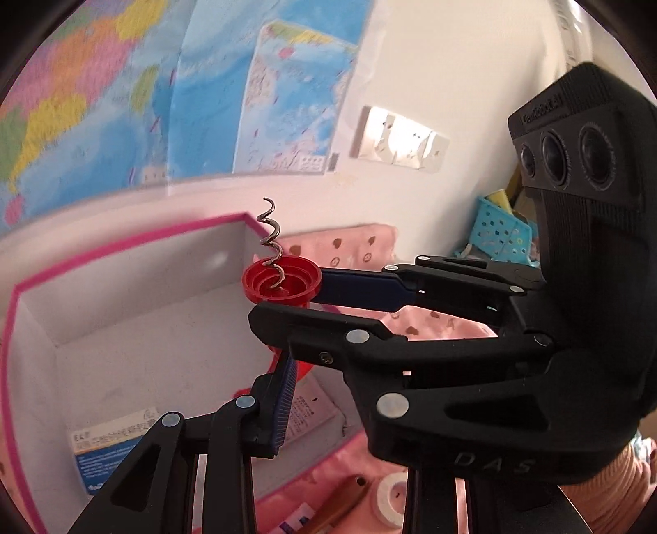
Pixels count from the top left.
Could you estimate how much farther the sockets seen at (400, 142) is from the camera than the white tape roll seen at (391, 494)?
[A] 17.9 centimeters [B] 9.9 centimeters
A

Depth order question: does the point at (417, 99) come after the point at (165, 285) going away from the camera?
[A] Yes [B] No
A

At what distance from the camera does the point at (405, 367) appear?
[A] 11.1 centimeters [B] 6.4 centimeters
B

